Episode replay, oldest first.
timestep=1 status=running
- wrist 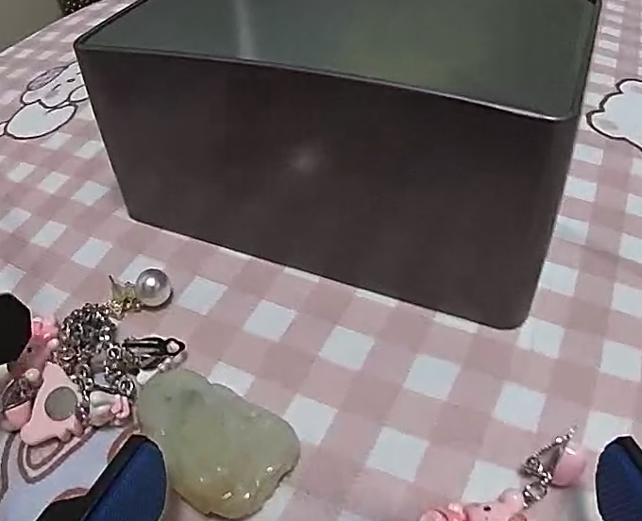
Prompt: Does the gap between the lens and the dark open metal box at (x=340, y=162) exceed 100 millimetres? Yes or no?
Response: Yes

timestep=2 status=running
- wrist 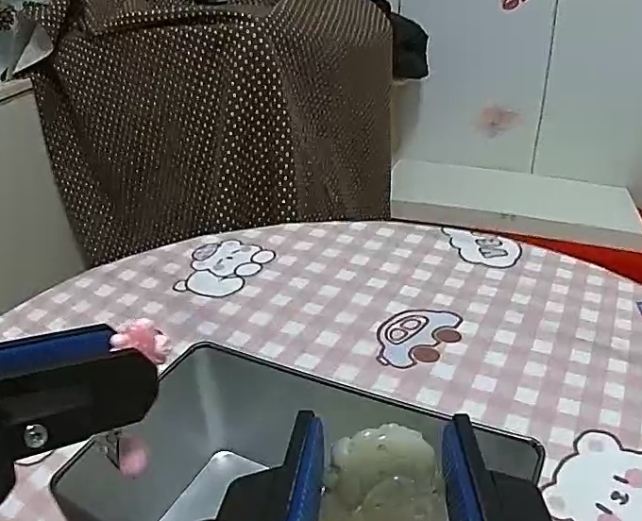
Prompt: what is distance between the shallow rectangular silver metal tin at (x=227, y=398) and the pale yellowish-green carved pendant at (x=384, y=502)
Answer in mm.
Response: 145 millimetres

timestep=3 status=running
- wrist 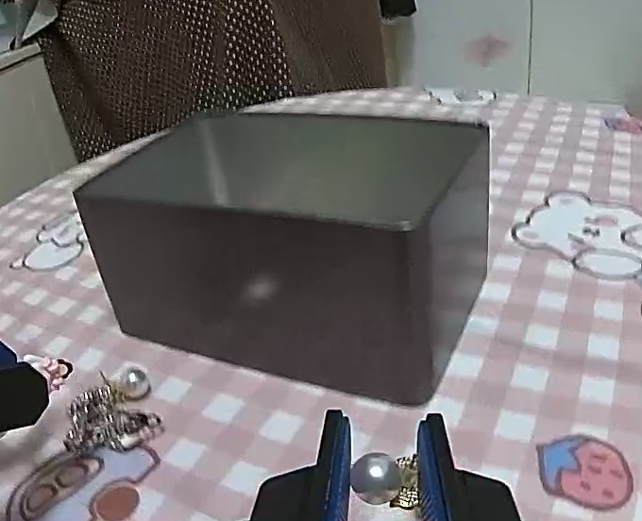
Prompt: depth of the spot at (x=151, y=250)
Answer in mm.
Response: 206 millimetres

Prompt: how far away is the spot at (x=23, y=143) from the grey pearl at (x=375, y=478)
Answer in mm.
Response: 1023 millimetres

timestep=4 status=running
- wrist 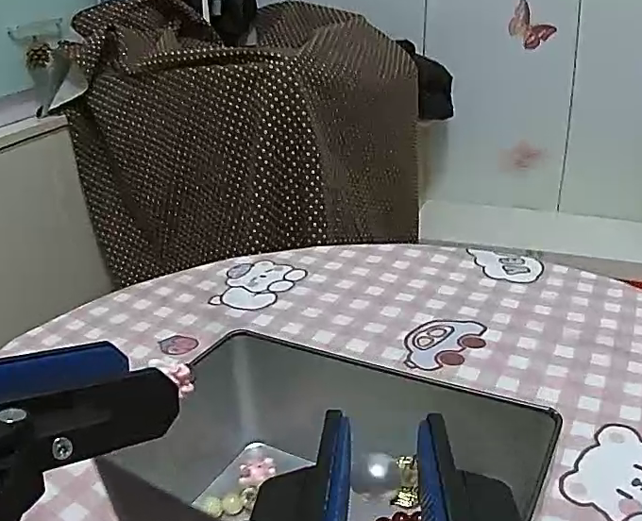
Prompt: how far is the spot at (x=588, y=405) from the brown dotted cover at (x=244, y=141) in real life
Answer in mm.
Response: 694 millimetres

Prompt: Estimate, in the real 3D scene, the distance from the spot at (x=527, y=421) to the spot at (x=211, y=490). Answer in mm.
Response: 144 millimetres

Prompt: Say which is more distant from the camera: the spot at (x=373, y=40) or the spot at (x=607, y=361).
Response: The spot at (x=373, y=40)

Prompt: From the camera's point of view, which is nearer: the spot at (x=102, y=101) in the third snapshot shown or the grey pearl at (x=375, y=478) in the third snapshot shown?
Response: The grey pearl at (x=375, y=478) in the third snapshot shown

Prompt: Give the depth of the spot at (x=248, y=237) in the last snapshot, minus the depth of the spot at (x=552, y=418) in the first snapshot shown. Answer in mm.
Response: 732 millimetres

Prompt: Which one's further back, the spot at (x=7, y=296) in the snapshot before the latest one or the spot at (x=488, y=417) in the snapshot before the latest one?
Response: The spot at (x=7, y=296) in the snapshot before the latest one

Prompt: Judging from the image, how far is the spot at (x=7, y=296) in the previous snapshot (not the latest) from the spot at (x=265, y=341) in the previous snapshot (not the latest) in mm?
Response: 176 millimetres

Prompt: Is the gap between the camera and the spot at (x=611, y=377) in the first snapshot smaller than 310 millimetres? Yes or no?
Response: Yes

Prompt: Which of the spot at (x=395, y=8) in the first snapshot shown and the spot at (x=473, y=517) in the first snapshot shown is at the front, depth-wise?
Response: The spot at (x=473, y=517) in the first snapshot shown

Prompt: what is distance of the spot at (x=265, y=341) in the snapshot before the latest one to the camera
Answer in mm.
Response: 203 millimetres

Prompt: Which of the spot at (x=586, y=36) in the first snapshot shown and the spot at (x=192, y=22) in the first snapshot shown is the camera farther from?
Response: The spot at (x=192, y=22) in the first snapshot shown

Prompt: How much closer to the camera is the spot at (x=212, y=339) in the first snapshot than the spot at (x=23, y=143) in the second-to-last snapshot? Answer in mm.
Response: 780 millimetres

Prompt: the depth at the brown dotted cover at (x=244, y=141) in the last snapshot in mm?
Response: 875 millimetres

